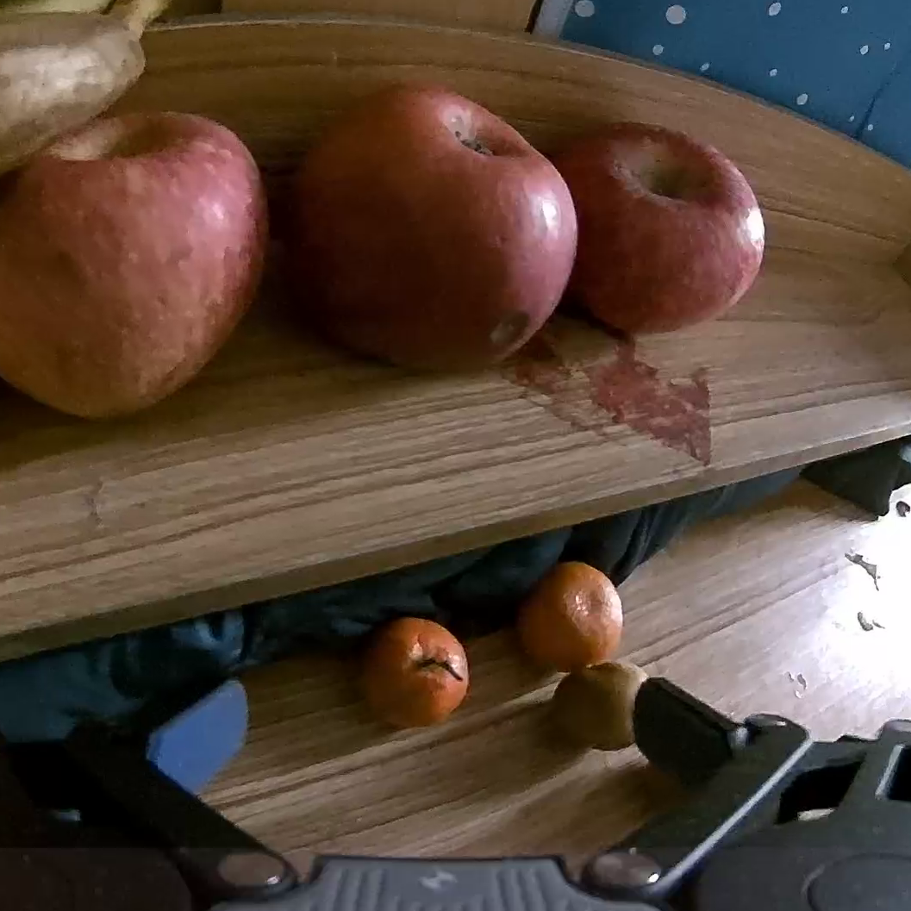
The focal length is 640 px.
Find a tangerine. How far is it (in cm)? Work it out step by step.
Location: (417, 670)
Endpoints: (407, 618), (420, 727)
Size in the image = √((420 − 407)² + (727 − 618)²) = 110 px
Real size ≈ 2.9 cm
Depth = focal length × real size ÷ size in the image = 640 × 2.9 ÷ 110 = 16.9 cm
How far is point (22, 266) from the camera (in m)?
0.084
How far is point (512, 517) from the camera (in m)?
0.135
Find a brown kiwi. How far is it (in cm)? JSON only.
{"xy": [593, 703], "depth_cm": 16.5}
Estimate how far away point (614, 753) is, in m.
0.177
